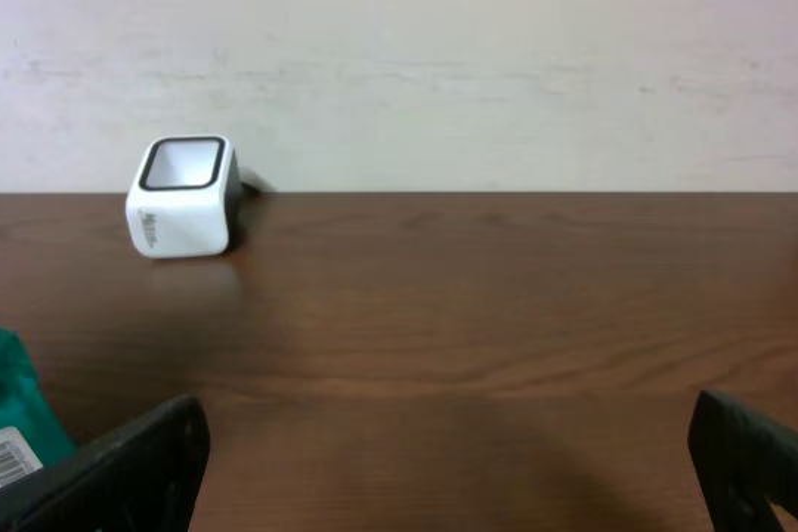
Question: What's the left-right, up-down, front-back correction to get the jaws on the teal packet?
Answer: 0.163 meters left, 0.070 meters down, 0.066 meters forward

